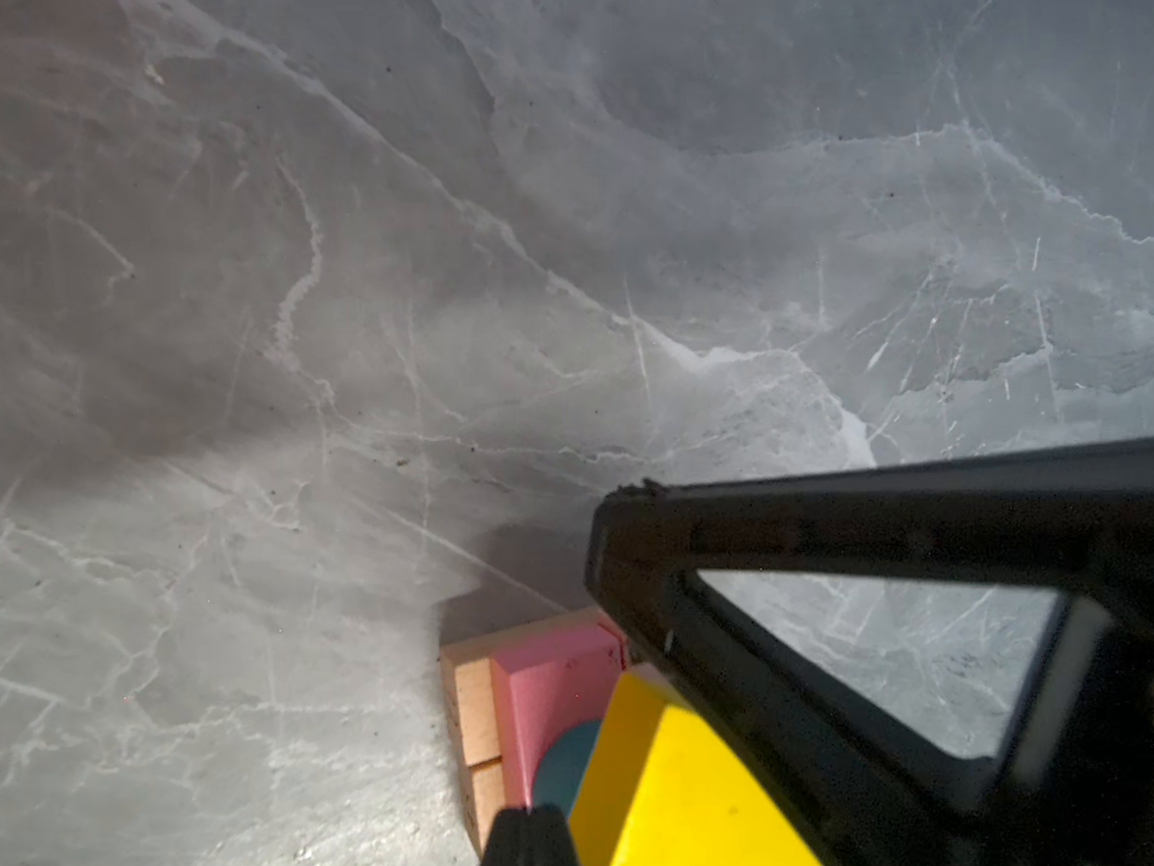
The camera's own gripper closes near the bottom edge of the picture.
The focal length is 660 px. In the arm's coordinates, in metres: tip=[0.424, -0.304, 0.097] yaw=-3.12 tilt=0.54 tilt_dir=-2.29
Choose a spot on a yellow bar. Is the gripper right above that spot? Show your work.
Yellow bar: at (702, 829)
Going straight down, the gripper lands at: (404, 659)
Gap right in the image ≈ 0.034 m
Gap up in the image ≈ -0.009 m
Image right, in the arm's axes = (cos(yaw), sin(yaw)) = (cos(-3.12), sin(-3.12)) = (-1.000, -0.022)
Image up, in the arm's axes = (-sin(yaw), cos(yaw)) = (0.022, -1.000)
Move = gap right · image right + gap up · image up = 0.034 · (-1.000, -0.022) + (-0.009) · (0.022, -1.000) = (-0.034, 0.008) m
Target = tip + move = (0.424, -0.304) + (-0.034, 0.008) = (0.390, -0.296) m
Length of the move = √((-0.034)² + 0.008²) = 0.035 m
Lined up (within 0.02 m)? 0.035 ≥ 0.02, so no
